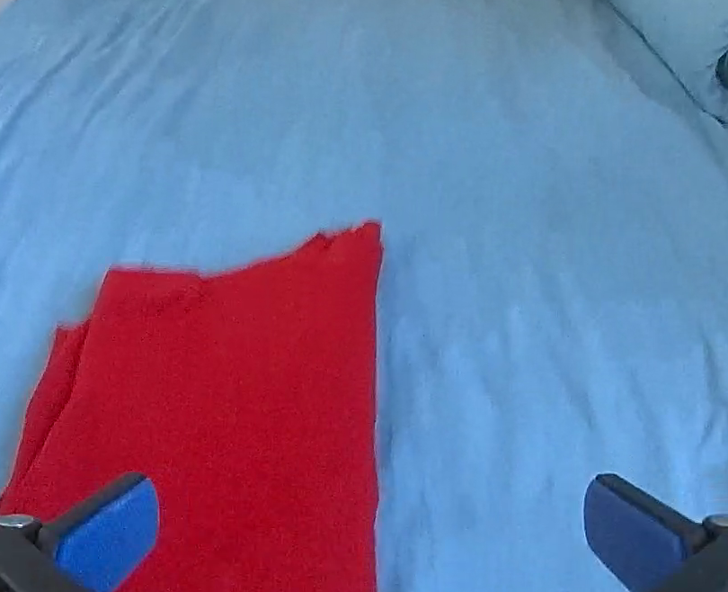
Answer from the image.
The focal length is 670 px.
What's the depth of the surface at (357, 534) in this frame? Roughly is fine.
35 cm
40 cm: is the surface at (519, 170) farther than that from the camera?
yes
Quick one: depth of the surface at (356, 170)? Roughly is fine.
65 cm
